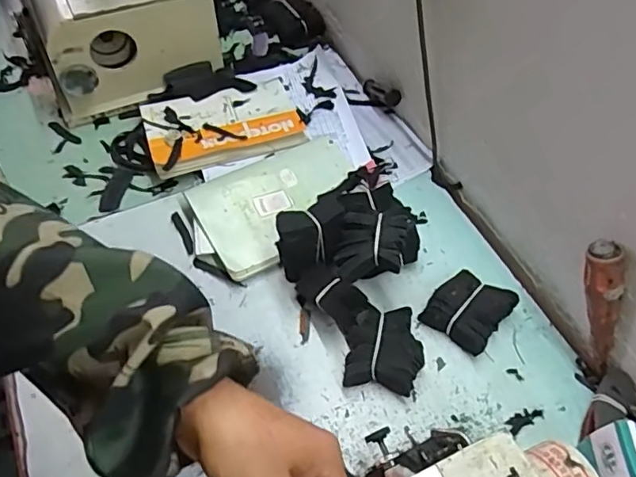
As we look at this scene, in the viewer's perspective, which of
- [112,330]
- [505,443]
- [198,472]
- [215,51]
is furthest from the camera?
[215,51]

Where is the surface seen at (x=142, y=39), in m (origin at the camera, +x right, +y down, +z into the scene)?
(-0.237, -0.271, 0.756)

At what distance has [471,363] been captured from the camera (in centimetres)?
57.0

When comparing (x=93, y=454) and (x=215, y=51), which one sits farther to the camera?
(x=215, y=51)

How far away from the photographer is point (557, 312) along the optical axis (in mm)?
613

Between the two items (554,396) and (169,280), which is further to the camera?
(554,396)

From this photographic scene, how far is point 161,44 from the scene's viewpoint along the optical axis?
2.525 feet

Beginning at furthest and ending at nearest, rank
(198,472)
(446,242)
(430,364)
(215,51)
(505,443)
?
(215,51) → (446,242) → (430,364) → (198,472) → (505,443)

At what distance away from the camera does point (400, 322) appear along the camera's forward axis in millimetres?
563

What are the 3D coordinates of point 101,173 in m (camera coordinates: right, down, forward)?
(-0.284, -0.086, 0.736)

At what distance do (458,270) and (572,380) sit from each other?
163 millimetres

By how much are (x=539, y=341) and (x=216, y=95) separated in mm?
534

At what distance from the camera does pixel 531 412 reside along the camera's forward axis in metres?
0.54

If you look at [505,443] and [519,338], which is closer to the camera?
[505,443]

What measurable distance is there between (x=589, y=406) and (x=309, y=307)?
0.30 meters

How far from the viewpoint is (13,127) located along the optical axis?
2.625ft

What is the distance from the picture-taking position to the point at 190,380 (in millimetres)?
287

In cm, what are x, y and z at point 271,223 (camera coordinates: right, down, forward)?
(-5.5, -1.8, 66.0)

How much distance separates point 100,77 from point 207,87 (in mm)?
147

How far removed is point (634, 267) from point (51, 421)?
55.9 cm

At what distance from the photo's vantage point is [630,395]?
53.1 centimetres

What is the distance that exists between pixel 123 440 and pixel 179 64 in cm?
63.1

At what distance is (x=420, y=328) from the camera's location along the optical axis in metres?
0.59
